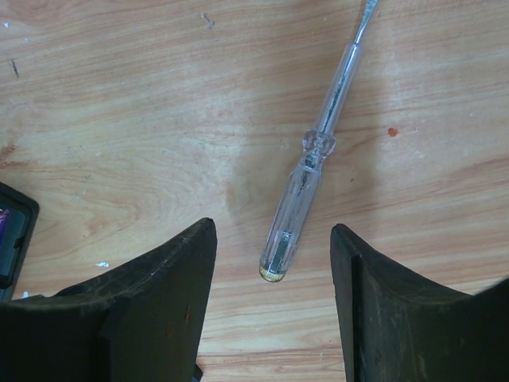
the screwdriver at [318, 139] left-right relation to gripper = Right.
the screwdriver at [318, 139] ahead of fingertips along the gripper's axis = 25 mm.
